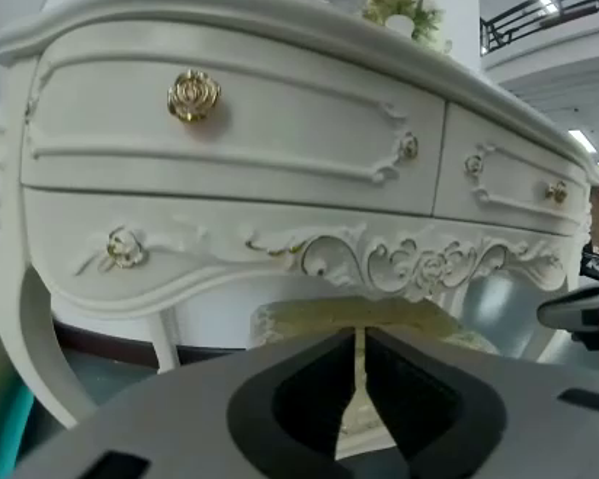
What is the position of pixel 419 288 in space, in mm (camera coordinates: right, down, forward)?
(113, 50, 188)

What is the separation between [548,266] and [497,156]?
208mm

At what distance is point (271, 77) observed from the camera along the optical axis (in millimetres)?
133

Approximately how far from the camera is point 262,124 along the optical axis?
5.56 inches

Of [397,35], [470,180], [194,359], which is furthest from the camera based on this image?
[194,359]

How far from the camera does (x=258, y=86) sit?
0.438 ft

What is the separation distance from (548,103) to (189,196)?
426.1 cm

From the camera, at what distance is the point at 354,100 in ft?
0.475

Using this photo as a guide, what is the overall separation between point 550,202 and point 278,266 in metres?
0.355

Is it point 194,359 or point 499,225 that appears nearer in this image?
point 499,225

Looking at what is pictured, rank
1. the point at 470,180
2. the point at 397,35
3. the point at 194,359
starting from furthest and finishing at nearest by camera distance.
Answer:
1. the point at 194,359
2. the point at 470,180
3. the point at 397,35

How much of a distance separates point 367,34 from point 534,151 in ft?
0.820

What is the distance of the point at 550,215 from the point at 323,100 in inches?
13.13

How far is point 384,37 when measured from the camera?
0.116 metres

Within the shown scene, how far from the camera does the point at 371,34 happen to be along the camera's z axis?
11.7cm

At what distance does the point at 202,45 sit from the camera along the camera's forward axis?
0.384 ft

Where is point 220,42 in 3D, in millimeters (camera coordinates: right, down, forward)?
(-62, -129, 119)

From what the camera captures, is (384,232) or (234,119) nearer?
(234,119)

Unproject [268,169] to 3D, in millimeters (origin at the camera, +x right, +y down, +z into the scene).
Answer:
(-23, -48, 151)

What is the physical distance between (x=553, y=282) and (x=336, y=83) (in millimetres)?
423

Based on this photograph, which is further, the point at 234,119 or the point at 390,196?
the point at 390,196

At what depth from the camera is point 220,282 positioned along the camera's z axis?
16.6 centimetres

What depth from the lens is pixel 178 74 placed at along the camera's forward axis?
0.395ft
